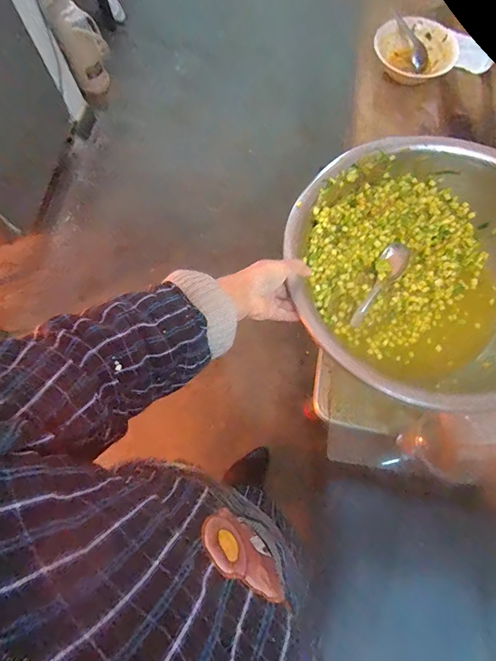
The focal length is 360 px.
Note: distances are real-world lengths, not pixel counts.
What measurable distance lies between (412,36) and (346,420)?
0.84 m

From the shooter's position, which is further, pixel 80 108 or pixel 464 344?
pixel 80 108

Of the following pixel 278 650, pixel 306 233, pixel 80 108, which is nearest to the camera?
pixel 278 650

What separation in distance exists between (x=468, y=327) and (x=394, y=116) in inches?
18.13

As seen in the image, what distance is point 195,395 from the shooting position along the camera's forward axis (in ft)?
4.22

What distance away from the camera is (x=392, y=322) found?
0.59 metres

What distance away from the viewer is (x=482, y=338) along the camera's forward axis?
586 mm

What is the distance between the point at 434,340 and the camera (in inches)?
23.07

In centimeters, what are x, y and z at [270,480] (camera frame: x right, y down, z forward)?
(7.2, 48.8, 118.5)

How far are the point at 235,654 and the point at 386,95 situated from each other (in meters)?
0.95

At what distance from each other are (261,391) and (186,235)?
1375 mm

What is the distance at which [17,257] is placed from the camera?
1.60 m

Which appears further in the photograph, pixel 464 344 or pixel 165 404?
pixel 165 404

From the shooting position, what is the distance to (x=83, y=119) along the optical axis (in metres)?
1.69

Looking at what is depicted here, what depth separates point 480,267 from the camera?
622 mm

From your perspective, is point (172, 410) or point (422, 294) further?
point (172, 410)

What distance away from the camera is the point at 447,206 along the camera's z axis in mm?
623

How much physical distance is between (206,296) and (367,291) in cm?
31.8

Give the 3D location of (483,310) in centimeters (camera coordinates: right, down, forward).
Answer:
(38.9, -3.2, 60.3)

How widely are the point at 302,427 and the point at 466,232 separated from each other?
0.83 m

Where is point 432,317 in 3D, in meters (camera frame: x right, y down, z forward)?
(0.301, -0.020, 0.595)

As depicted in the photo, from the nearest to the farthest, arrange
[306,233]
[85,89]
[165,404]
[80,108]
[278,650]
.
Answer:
[278,650] < [306,233] < [165,404] < [80,108] < [85,89]

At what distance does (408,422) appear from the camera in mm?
580
